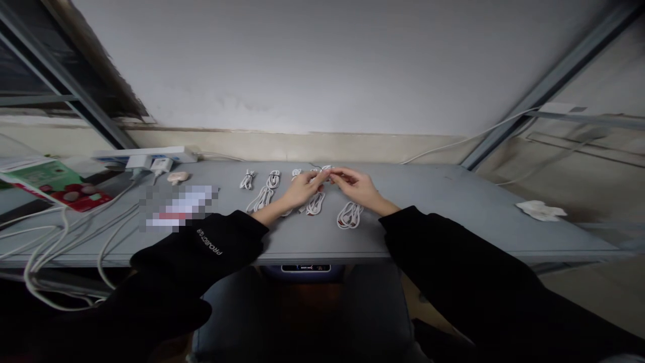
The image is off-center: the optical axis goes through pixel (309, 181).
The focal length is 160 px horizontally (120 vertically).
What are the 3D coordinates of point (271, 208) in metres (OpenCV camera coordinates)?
(-0.063, 0.059, 0.265)

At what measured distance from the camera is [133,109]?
43.5cm

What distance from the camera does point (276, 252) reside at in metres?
0.256

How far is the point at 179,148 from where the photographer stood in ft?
1.521

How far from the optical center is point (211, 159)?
1.815 feet

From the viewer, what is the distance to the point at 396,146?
1.736 feet

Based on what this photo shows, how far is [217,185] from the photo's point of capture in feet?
1.340

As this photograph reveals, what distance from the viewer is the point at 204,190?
0.379m

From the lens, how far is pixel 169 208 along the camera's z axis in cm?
32.5

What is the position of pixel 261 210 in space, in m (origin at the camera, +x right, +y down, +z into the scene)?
(-0.079, 0.063, 0.263)

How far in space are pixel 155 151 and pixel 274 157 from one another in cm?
33.4

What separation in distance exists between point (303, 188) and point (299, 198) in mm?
25

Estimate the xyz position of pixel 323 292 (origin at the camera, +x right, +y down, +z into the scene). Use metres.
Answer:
(0.042, 0.441, 0.479)

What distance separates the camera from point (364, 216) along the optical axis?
1.089 feet

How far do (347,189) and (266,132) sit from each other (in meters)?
0.356

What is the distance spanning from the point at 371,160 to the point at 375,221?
33.8cm
